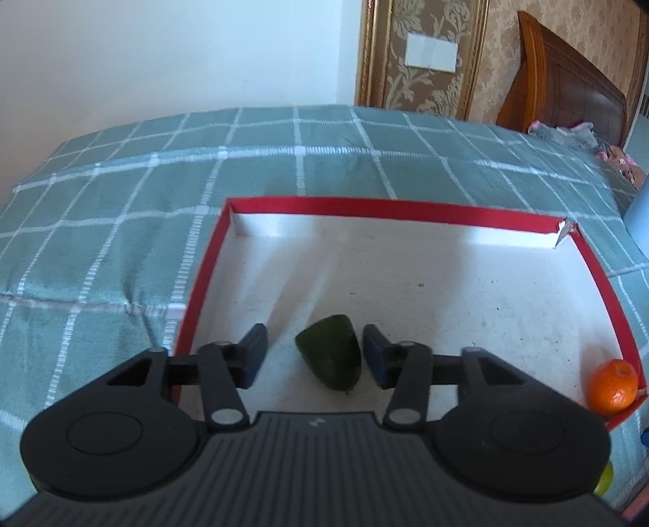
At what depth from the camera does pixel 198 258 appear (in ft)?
0.710

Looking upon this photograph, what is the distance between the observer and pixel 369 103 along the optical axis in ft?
2.143

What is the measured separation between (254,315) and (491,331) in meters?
0.159

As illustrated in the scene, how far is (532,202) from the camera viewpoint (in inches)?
11.92

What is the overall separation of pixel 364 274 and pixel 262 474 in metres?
0.172

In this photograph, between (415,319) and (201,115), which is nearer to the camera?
(415,319)

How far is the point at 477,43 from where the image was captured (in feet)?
1.998

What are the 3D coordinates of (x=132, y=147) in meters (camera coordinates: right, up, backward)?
(-0.263, 0.156, -0.355)

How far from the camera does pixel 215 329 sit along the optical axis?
17.3 cm

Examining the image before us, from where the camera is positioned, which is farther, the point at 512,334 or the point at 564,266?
the point at 564,266

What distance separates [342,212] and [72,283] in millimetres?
230

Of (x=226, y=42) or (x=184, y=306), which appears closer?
(x=184, y=306)

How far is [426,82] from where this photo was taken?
0.667 m

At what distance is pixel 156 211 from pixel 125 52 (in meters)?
0.517

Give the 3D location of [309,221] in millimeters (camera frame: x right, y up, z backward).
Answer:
(-5, 26, -224)

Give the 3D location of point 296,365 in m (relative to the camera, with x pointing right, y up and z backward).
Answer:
(-0.011, -0.061, -0.161)

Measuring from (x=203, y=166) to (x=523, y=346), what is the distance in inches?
13.72

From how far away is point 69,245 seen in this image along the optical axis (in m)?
0.218

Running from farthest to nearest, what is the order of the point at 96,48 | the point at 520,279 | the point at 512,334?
the point at 96,48 > the point at 520,279 > the point at 512,334

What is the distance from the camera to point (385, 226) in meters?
0.227

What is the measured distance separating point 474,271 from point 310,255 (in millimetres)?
129

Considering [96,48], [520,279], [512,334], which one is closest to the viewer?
[512,334]

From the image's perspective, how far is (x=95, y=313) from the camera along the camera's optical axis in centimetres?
17.4
